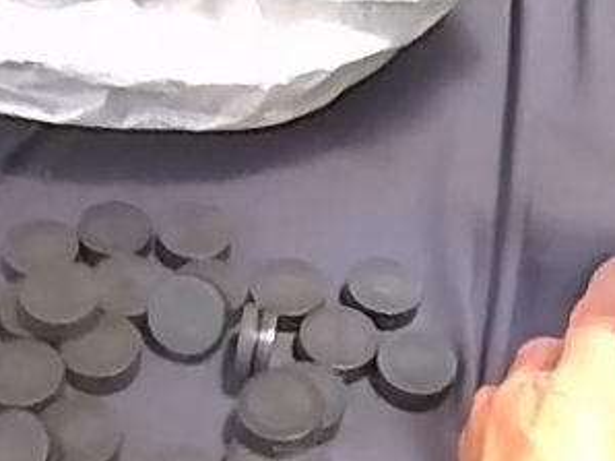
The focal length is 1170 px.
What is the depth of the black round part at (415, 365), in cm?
48.4
